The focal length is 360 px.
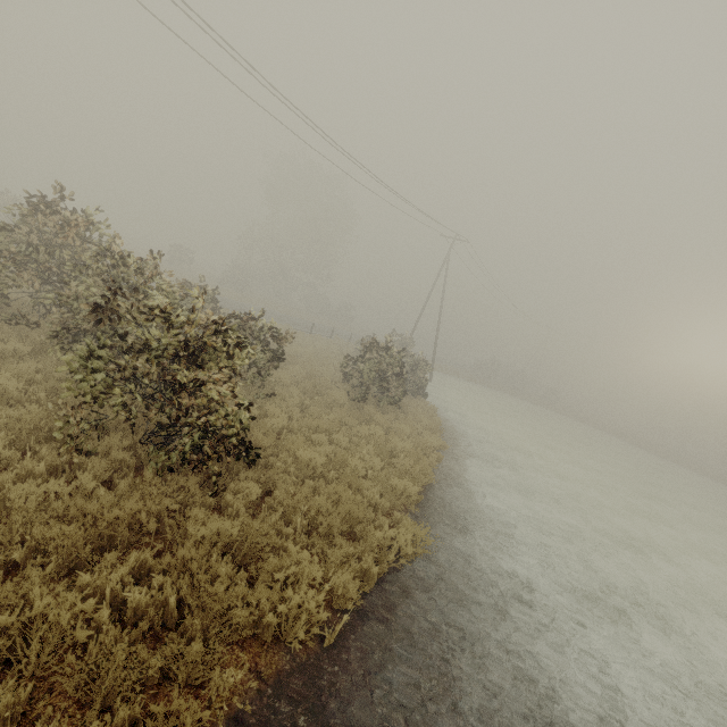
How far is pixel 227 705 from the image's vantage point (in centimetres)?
337

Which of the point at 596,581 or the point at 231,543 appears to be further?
the point at 596,581

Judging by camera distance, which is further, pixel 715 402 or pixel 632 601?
pixel 715 402

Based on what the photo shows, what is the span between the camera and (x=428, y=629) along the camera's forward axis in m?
5.15

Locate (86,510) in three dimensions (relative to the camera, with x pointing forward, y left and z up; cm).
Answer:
(423, 322, -171)

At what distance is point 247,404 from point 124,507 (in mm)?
2125

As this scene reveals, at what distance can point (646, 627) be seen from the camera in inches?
295

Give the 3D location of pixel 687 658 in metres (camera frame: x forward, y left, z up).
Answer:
(7.03, -6.27, -5.70)

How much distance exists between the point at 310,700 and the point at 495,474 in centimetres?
1106

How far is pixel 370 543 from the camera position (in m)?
5.91

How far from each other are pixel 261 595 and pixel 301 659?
31.8 inches

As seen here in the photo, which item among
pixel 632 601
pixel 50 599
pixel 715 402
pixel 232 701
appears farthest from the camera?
pixel 715 402

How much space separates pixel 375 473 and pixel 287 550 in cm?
350

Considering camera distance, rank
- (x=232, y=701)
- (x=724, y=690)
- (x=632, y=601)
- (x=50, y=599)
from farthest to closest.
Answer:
(x=632, y=601)
(x=724, y=690)
(x=232, y=701)
(x=50, y=599)

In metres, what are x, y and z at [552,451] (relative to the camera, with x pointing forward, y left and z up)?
(22.62, -11.77, -5.48)

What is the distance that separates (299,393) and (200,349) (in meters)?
6.88

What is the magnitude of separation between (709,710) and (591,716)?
2872 mm

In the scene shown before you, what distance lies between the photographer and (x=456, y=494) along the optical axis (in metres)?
10.1

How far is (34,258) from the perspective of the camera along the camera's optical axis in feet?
28.3

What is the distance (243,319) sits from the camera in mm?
9812

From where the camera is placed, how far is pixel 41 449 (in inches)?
217

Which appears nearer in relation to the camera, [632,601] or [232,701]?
[232,701]
